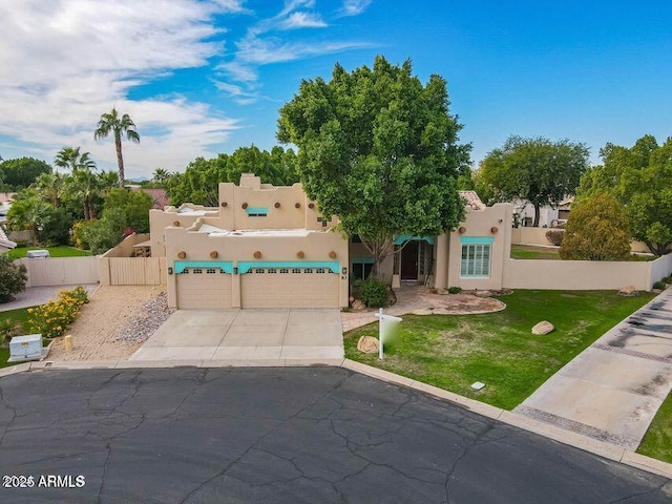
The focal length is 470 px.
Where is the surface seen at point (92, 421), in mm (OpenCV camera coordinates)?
(-5773, 4028, 11047)

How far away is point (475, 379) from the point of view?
13.3 m

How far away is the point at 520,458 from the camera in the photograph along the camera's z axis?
9.52m

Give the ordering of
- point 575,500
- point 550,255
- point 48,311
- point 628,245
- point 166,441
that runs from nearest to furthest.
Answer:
point 575,500 < point 166,441 < point 48,311 < point 628,245 < point 550,255

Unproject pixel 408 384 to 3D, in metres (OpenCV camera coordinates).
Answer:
(2.05, 3.74, 13.09)

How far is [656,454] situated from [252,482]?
8238mm

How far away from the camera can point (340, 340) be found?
16922 mm

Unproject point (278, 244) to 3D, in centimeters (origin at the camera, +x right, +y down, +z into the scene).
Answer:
(-259, -36, 2106)

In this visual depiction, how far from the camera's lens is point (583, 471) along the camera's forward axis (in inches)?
357

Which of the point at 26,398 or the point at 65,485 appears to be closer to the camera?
the point at 65,485

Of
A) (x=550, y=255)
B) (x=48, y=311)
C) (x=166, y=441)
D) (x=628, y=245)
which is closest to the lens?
(x=166, y=441)

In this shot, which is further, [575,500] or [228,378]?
[228,378]

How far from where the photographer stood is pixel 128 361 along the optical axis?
15.0 metres

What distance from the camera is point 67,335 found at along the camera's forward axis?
17.1m

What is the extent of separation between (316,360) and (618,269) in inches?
736

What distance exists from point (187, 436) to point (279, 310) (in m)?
10.9

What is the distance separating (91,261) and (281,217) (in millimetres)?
11143

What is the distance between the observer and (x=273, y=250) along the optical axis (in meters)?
21.1

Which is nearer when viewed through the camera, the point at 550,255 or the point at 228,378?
the point at 228,378

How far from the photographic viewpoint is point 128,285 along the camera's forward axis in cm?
2572

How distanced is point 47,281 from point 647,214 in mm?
34516

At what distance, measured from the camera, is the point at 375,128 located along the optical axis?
1834cm

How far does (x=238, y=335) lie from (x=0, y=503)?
9.75m
